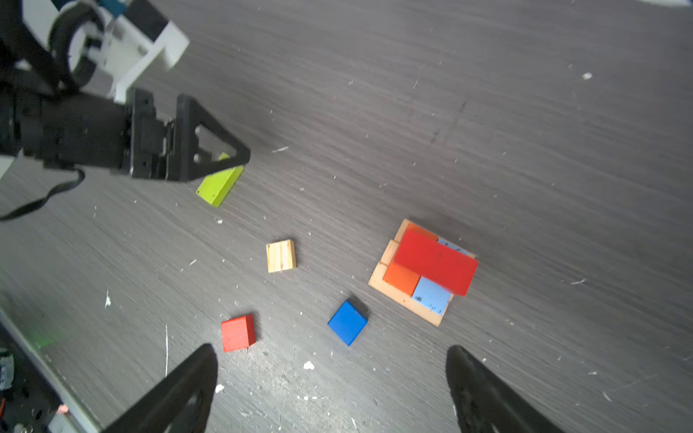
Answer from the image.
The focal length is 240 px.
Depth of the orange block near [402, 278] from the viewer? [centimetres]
roughly 22.5 centimetres
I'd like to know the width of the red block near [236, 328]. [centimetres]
roughly 3.6 centimetres
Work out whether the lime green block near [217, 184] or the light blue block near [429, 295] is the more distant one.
the lime green block
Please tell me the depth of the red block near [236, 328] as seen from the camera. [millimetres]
roughly 264 millimetres
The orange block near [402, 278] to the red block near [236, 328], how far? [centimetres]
roughly 18.4 centimetres
